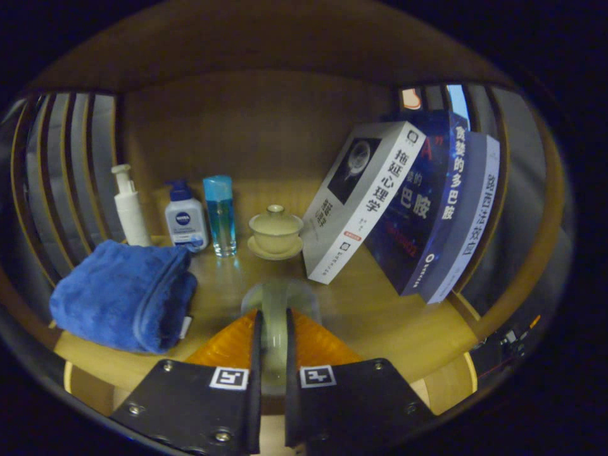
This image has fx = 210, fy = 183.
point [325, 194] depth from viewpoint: 330 mm
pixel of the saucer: [275, 256]
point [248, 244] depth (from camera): 315 mm
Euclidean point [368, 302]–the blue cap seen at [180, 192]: 315 mm
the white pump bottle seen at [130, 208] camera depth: 237 mm
